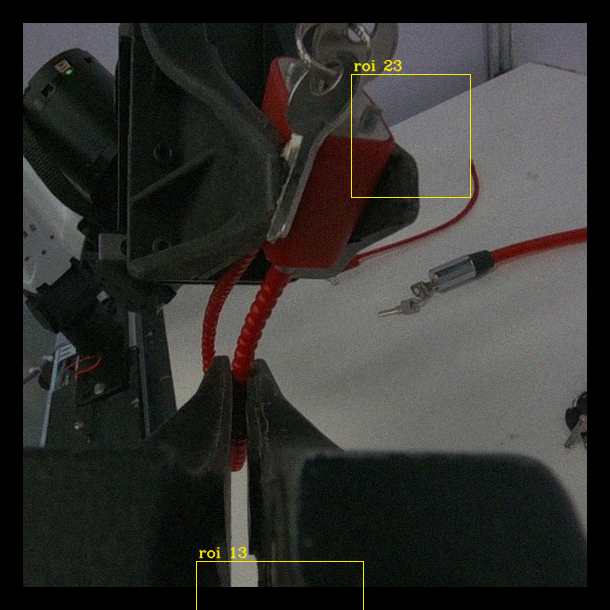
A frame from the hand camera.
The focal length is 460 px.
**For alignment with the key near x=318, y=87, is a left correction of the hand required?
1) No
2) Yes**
1)

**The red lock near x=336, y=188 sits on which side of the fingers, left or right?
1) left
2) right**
2)

